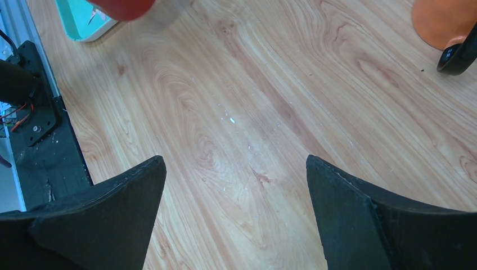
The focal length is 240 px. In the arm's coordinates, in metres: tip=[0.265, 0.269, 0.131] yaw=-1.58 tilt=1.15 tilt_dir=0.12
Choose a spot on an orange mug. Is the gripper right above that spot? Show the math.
Orange mug: pixel (444, 18)
Where the gripper would land: (264, 176)
Gap right in the image: about 0.165 m
Gap up in the image: about 0.121 m
Image right, in the arm's axes = (cos(yaw), sin(yaw)) = (cos(-1.58), sin(-1.58)) = (-0.009, -1.000)
Image up, in the arm's axes = (-sin(yaw), cos(yaw)) = (1.000, -0.009)
Move = gap right * image right + gap up * image up = 0.165 * (-0.009, -1.000) + 0.121 * (1.000, -0.009) = (0.120, -0.166) m
Goal = tip + move = (0.265, 0.269) + (0.120, -0.166) = (0.385, 0.103) m
Length of the move = sqrt(0.120^2 + (-0.166)^2) = 0.205 m
Lined up (within 0.02 m)? 0.205 >= 0.02, so no
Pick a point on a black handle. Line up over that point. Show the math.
Black handle: pixel (459, 54)
Where the gripper would land: (264, 176)
Gap right in the image: about 0.164 m
Gap up in the image: about 0.083 m
Image right, in the arm's axes = (cos(yaw), sin(yaw)) = (cos(-1.58), sin(-1.58)) = (-0.009, -1.000)
Image up, in the arm's axes = (-sin(yaw), cos(yaw)) = (1.000, -0.009)
Move = gap right * image right + gap up * image up = 0.164 * (-0.009, -1.000) + 0.083 * (1.000, -0.009) = (0.082, -0.165) m
Goal = tip + move = (0.265, 0.269) + (0.082, -0.165) = (0.347, 0.104) m
Length of the move = sqrt(0.082^2 + (-0.165)^2) = 0.184 m
Lined up before moving (within 0.02 m)? 0.184 >= 0.02, so no
